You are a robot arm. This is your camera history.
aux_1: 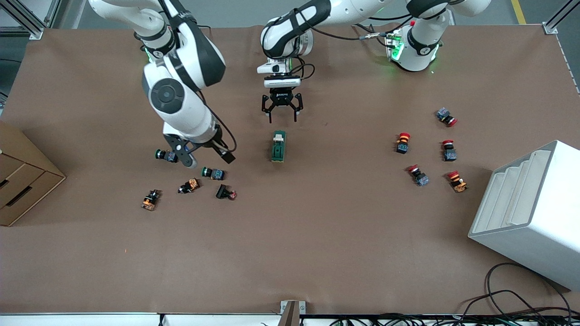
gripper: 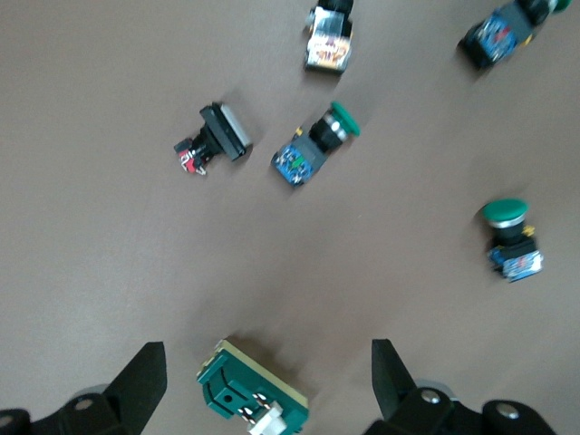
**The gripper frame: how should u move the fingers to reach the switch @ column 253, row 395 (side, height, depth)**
0.026 meters to the left, 0.136 meters down and 0.169 meters forward in the gripper frame.

